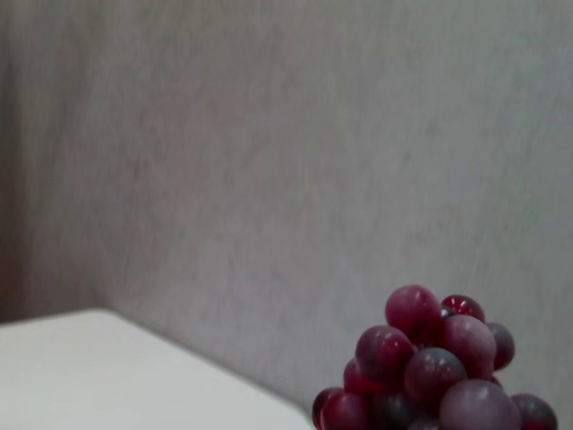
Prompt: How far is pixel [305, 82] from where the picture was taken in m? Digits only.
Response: 0.680

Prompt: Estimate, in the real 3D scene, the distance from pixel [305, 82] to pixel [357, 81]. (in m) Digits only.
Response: 0.073

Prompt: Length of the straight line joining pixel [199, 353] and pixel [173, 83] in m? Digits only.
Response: 0.405

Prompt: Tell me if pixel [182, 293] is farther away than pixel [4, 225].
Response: No.

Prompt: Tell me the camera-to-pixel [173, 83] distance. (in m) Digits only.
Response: 0.815

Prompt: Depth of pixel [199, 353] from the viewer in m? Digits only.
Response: 0.811

